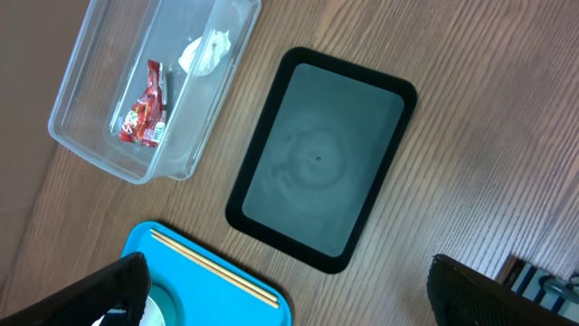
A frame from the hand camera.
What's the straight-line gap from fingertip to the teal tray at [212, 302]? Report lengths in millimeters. 439
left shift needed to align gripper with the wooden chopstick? yes
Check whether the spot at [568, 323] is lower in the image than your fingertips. yes
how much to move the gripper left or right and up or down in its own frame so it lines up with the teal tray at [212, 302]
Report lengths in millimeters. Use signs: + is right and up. [-122, -331]
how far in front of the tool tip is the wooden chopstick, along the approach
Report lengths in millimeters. 272
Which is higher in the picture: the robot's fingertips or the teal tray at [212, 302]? the robot's fingertips
